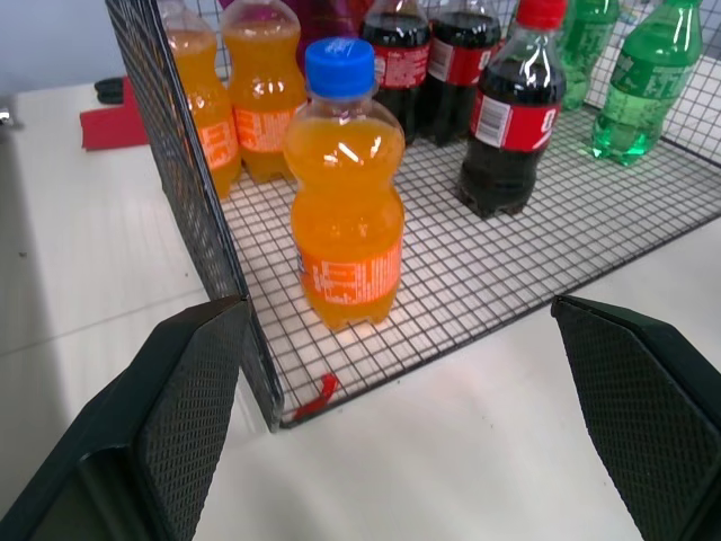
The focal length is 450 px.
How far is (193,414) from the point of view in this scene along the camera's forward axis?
0.230 ft

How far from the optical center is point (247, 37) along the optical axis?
0.306m

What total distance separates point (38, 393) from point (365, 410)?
18.0cm

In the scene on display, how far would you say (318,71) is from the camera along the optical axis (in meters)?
0.178

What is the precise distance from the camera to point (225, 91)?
12.93 inches

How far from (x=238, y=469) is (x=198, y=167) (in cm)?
14.8

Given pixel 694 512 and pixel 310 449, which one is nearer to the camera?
pixel 694 512

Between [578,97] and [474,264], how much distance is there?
11.96 inches

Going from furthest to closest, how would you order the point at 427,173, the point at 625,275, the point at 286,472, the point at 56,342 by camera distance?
the point at 427,173
the point at 625,275
the point at 56,342
the point at 286,472

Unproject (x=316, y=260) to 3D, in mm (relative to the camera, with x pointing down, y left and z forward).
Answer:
(-5, 23, 235)

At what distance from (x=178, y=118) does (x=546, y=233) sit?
0.992 feet

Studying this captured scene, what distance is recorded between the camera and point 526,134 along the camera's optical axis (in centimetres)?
30.8

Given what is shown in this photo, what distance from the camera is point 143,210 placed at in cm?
36.0

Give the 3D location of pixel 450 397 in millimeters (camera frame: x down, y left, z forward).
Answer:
(71, -50, 251)

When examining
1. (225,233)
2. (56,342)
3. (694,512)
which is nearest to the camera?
(694,512)

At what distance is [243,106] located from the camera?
1.100 feet

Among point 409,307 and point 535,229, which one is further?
point 535,229

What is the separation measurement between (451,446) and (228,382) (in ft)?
0.577

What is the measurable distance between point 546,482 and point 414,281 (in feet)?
0.489

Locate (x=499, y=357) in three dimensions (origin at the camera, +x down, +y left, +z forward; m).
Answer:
(0.053, -0.085, 0.271)

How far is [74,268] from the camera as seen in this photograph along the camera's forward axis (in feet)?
1.023

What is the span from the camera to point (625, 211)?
38.8cm

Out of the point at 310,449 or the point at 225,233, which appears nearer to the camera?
the point at 225,233
